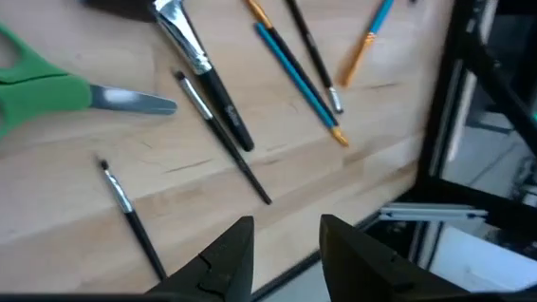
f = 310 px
Horizontally, the green scissors near (32, 89) is offset from the gripper to the left.
For the arm to point straight at the green scissors near (32, 89), its up/down shift in the gripper's own frame is four centimetres up.
